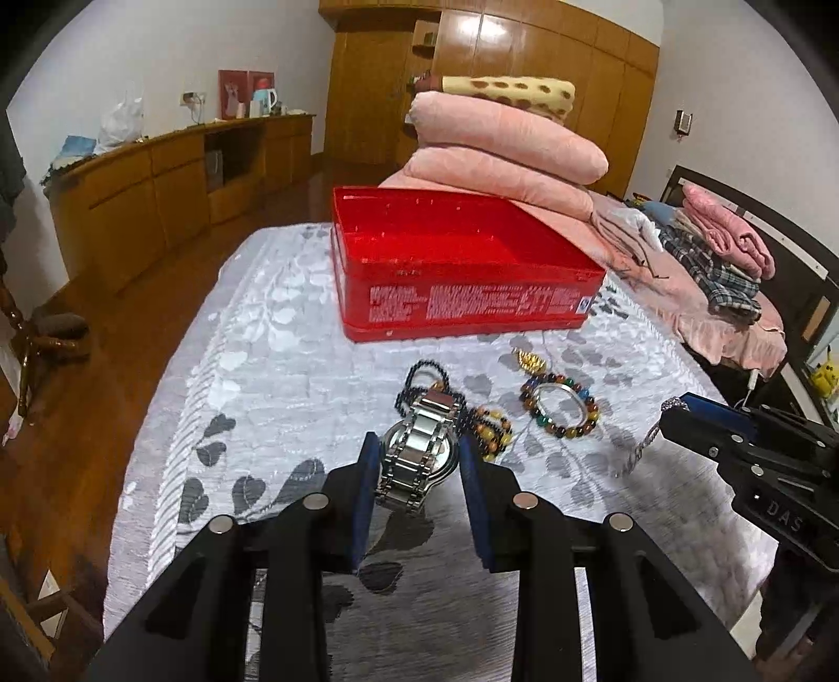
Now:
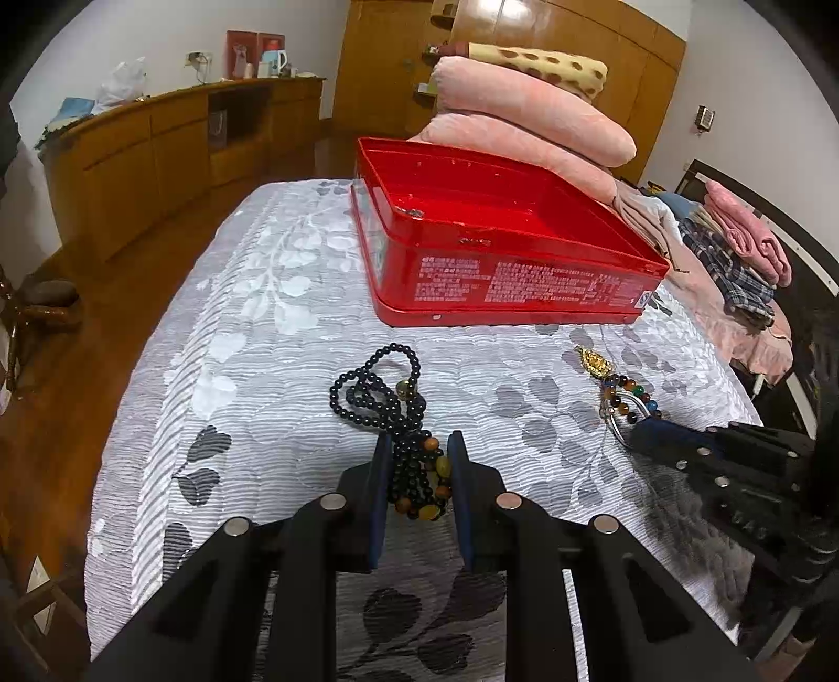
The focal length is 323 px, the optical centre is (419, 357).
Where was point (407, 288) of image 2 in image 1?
[362, 313]
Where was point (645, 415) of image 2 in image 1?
[579, 403]
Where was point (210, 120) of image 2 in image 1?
[207, 160]
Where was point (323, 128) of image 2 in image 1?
[315, 163]
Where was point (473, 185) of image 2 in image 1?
[437, 220]
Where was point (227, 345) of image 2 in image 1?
[233, 360]
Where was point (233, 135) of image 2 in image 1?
[229, 173]
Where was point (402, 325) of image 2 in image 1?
[363, 341]
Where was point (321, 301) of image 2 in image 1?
[303, 326]
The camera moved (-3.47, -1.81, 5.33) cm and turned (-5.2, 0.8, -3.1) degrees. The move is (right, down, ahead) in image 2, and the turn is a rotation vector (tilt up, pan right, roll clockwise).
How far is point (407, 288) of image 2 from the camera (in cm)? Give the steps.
Match in image 1: (362, 313)
Lens distortion: small
Without the rotation = (362, 313) rotated by (5.2, -0.8, 3.1) degrees = (360, 279)
Parallax in x = 360 - 407 = -47 px
Pixels from centre = 360 - 419 = -59 px
Depth = (focal length * move right - pixels from centre * move ahead) / parallax = (323 * (-3.47) - (-59) * 5.33) / (-47) = (-1120.81 - (-314.47)) / (-47) = -806.34 / (-47) = 17.2 cm
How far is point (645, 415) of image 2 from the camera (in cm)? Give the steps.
Match in image 1: (579, 403)
Lens distortion: too large to triangulate
Depth: about 17.6 cm
